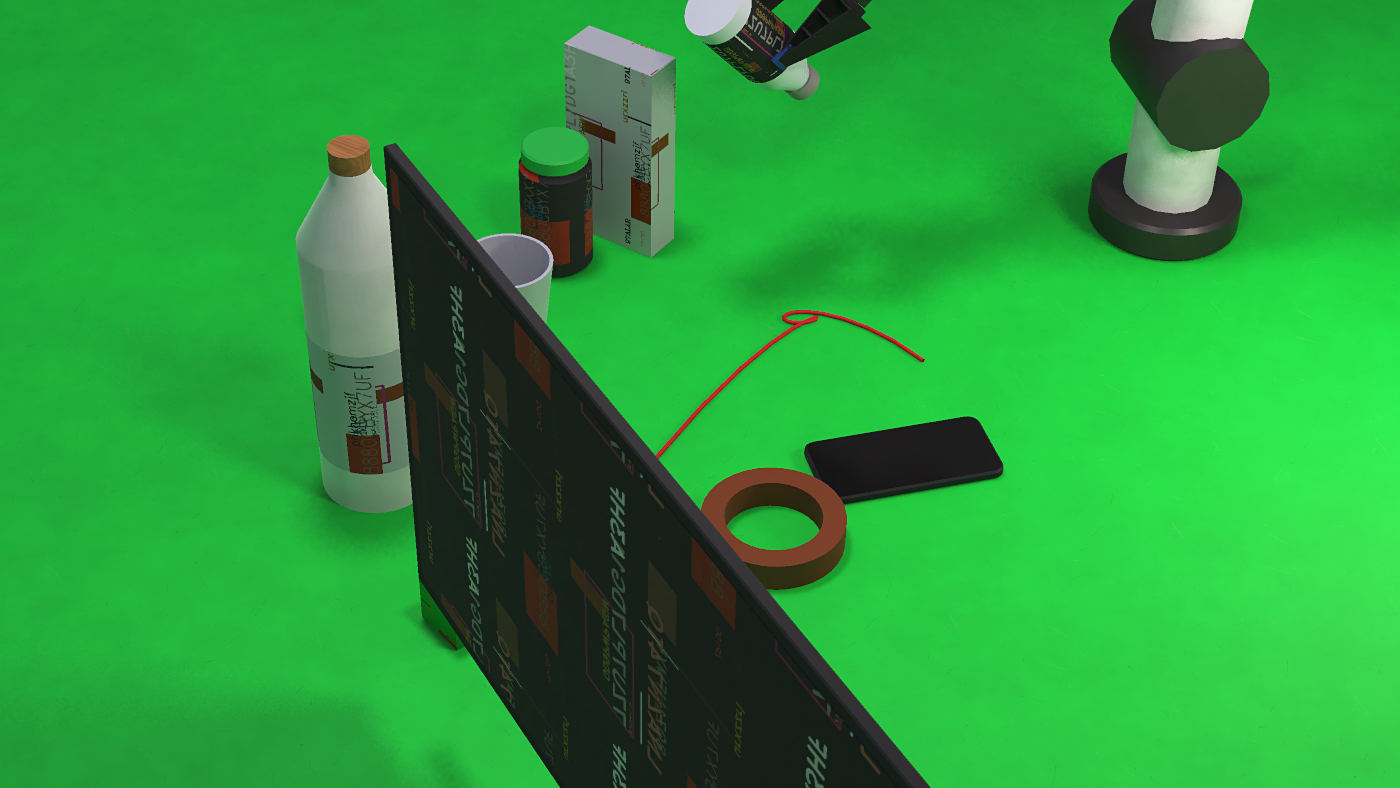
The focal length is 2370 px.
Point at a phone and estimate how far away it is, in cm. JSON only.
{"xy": [904, 459], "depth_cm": 188.8}
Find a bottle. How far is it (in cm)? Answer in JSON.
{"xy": [750, 43], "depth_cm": 189.9}
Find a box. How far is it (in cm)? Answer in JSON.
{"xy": [625, 135], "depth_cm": 204.0}
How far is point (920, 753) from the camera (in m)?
1.660
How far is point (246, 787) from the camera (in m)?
1.626
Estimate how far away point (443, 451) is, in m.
1.461
